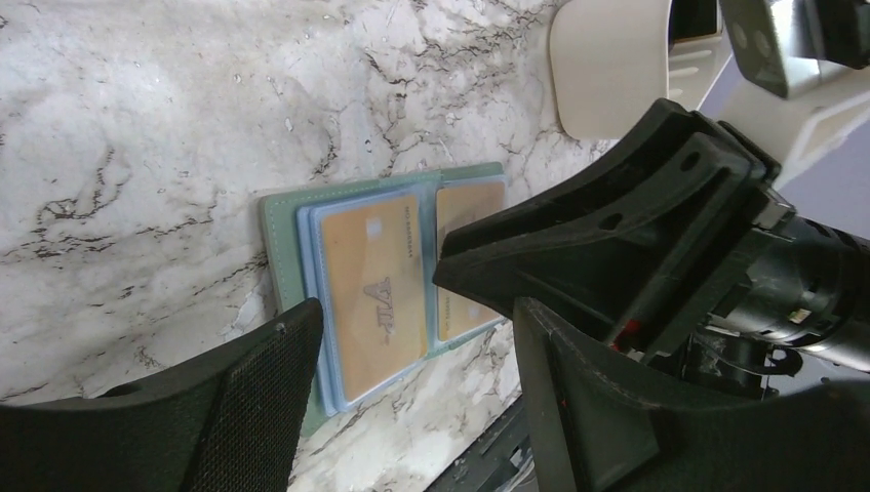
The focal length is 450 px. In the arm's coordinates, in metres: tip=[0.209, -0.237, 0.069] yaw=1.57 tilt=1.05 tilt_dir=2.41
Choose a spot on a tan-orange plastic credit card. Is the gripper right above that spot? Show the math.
Tan-orange plastic credit card: pixel (372, 256)
Going straight down, the gripper lands at: (329, 284)
Gap right in the image: about 0.023 m
Gap up in the image: about 0.008 m
Image right, in the arm's axes = (cos(yaw), sin(yaw)) = (cos(1.57), sin(1.57)) = (0.001, 1.000)
Image up, in the arm's axes = (-sin(yaw), cos(yaw)) = (-1.000, 0.001)
Move = gap right * image right + gap up * image up = 0.023 * (0.001, 1.000) + 0.008 * (-1.000, 0.001) = (-0.008, 0.023) m
Goal = tip + move = (0.209, -0.237) + (-0.008, 0.023) = (0.201, -0.214) m
Distance to move = sqrt((-0.008)^2 + 0.023^2) = 0.024 m
Lined up (within 0.02 m)? 0.024 >= 0.02, so no
